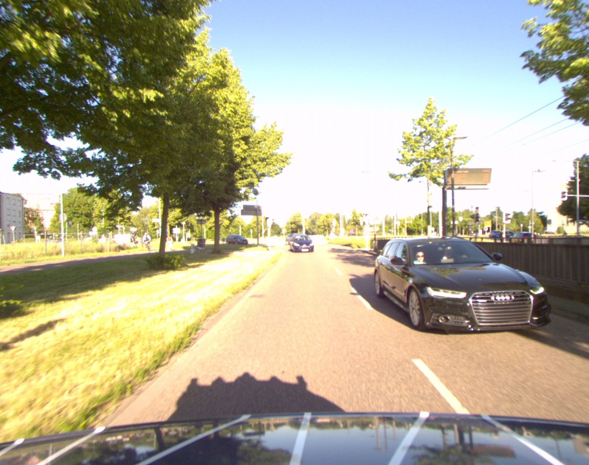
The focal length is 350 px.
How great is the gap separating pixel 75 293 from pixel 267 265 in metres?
8.19

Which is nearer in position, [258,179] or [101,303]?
[101,303]

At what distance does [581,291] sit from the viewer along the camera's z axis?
6146 millimetres

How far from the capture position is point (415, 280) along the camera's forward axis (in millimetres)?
5928

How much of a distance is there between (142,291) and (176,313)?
3.76 meters

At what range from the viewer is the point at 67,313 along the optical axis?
7.62m

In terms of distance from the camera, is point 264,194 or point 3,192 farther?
point 3,192

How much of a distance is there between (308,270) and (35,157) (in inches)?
416

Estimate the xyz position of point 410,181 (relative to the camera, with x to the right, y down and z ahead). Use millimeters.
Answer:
(5599, -2450, 16468)

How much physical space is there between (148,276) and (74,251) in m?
16.5

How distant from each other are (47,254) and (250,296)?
2061cm

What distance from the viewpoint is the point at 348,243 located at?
37416 mm

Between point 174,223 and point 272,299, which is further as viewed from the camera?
point 174,223

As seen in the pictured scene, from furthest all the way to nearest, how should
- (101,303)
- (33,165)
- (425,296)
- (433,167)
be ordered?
1. (433,167)
2. (33,165)
3. (101,303)
4. (425,296)

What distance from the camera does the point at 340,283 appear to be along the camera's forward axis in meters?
11.7

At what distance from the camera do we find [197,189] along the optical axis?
76.0 ft

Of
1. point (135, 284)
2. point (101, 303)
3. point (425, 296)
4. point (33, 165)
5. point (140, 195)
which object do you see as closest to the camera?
point (425, 296)

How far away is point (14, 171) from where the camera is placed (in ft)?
30.9

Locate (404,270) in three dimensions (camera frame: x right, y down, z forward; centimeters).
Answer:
(217, 75, 672)

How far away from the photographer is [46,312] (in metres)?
7.93

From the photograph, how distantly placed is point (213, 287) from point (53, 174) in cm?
537

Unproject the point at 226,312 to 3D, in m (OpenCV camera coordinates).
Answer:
(-1.43, 1.70, 7.36)

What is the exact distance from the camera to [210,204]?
23848mm
